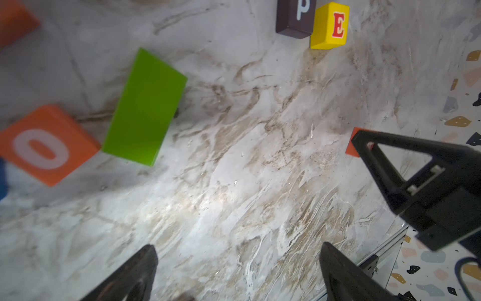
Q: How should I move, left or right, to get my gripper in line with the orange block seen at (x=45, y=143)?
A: The answer is left.
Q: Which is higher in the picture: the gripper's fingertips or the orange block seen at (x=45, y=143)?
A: In the picture, the orange block seen at (x=45, y=143) appears higher than the gripper's fingertips.
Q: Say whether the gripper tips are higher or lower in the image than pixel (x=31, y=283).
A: In the image, the gripper tips appear higher than pixel (x=31, y=283).
